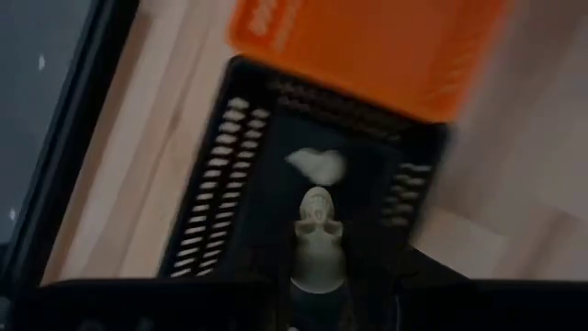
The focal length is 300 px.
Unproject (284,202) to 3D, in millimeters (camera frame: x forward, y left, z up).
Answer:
(197, 8, -23)

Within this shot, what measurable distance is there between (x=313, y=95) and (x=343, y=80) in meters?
0.02

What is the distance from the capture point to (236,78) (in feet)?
0.49

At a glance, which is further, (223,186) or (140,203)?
(140,203)

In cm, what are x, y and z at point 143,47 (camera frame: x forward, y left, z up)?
(22.5, 11.6, 9.2)

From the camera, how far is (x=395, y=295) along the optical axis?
61 millimetres

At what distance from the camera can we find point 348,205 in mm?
187

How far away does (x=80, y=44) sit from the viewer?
217mm

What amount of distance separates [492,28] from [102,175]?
26.8cm

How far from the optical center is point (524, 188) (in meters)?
0.17

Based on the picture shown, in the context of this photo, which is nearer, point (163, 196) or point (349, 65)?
point (349, 65)

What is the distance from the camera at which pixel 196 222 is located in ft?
0.55

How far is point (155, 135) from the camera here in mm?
223

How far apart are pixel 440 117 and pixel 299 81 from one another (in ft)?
0.21

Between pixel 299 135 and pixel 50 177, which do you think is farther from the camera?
pixel 50 177

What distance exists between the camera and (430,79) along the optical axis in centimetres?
16.9

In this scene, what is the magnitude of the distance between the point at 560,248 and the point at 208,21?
0.854ft
